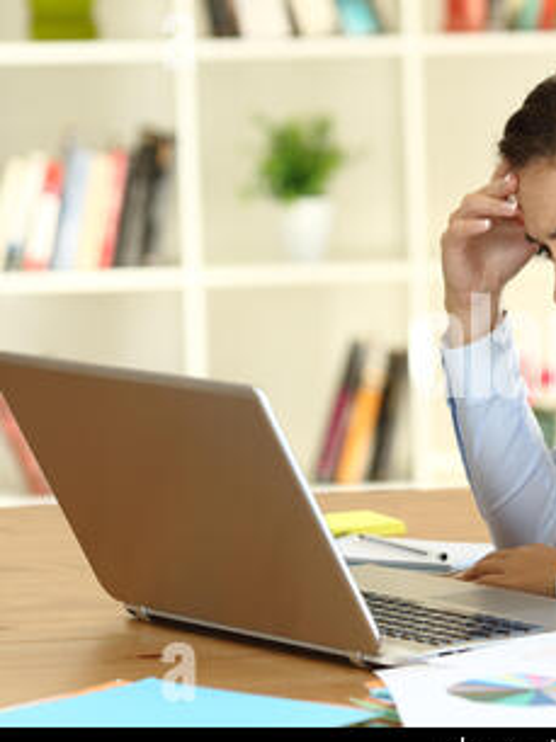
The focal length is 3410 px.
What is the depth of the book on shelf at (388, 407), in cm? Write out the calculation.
Opposite edges: (402, 348), (376, 482)
Actual span ≈ 29.0 cm
Span in pixels = √((402 − 376)² + (482 − 348)²) = 136 px
Distance from the camera = focal length × actual span / span in pixels = 3410 × 29.0 / 136 = 727.1 cm
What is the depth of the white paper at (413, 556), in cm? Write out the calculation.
Opposite edges: (334, 540), (490, 551)
Actual span ≈ 14.6 cm
Span in pixels = √((490 − 334)² + (551 − 540)²) = 156 px
Distance from the camera = focal length × actual span / span in pixels = 3410 × 14.6 / 156 = 319.1 cm
